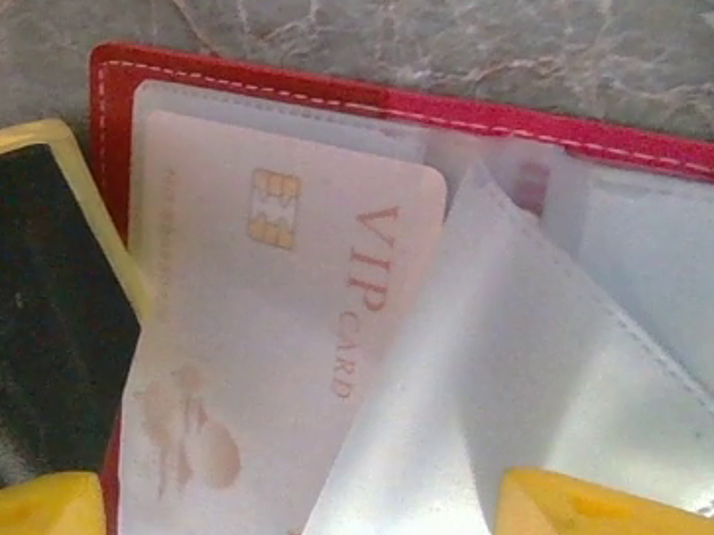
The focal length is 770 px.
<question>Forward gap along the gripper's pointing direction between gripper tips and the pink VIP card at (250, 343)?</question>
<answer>4 cm</answer>
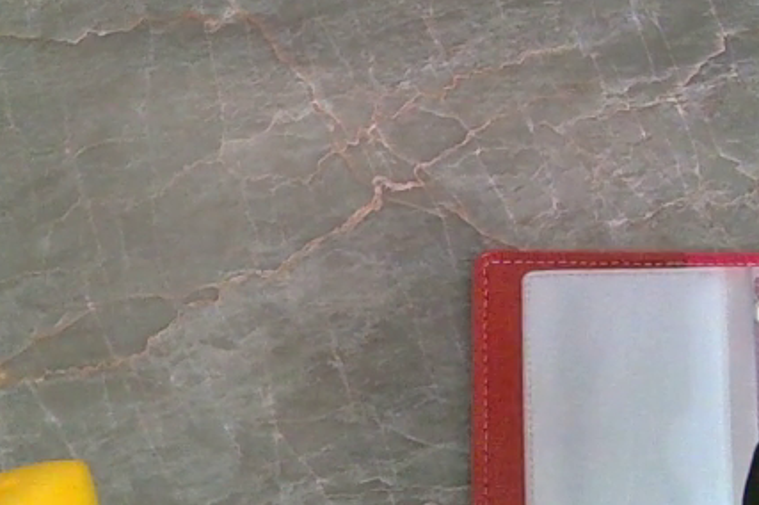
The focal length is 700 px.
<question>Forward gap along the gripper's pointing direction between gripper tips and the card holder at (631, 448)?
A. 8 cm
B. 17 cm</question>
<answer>A</answer>
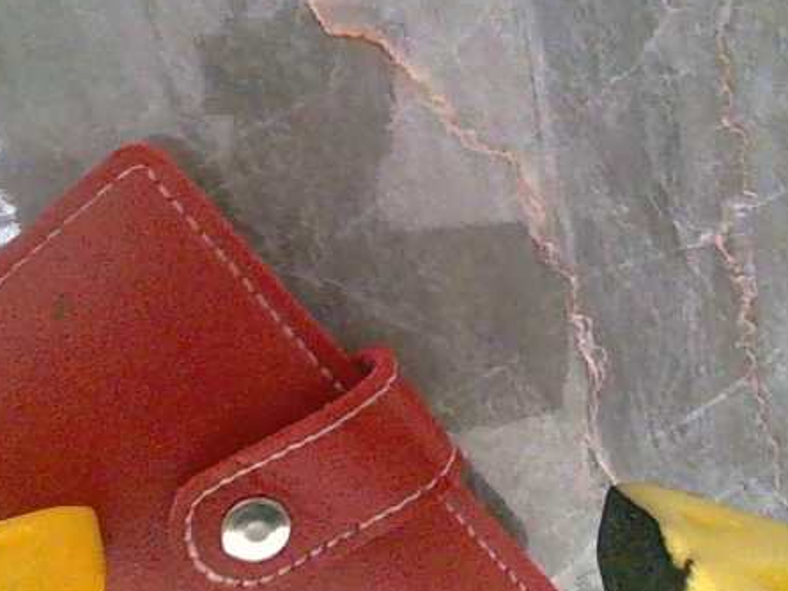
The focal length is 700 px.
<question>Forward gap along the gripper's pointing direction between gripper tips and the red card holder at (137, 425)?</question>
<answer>1 cm</answer>
